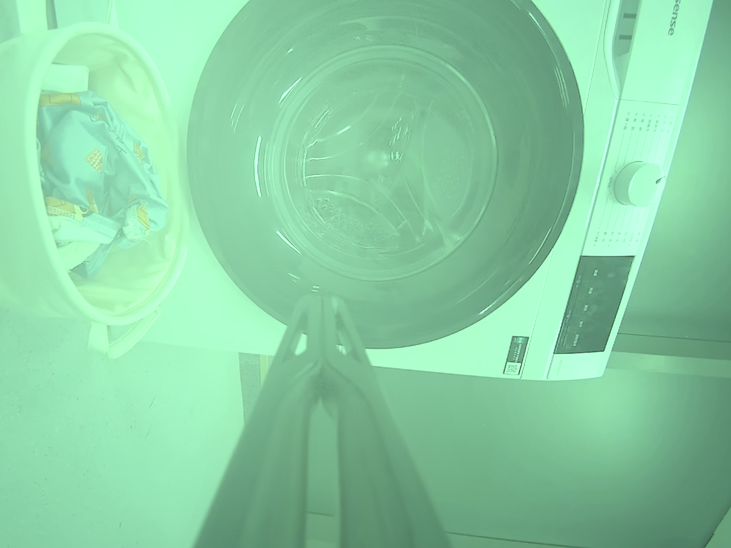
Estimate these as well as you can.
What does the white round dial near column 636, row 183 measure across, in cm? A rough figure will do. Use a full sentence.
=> For the white round dial near column 636, row 183, the width is 5 centimeters.
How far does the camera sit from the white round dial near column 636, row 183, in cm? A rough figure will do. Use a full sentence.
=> Along the camera's viewing axis, the white round dial near column 636, row 183 is 42 centimeters out.
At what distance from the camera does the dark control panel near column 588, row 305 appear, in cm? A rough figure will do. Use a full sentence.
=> The camera depth at the dark control panel near column 588, row 305 is 50 centimeters.
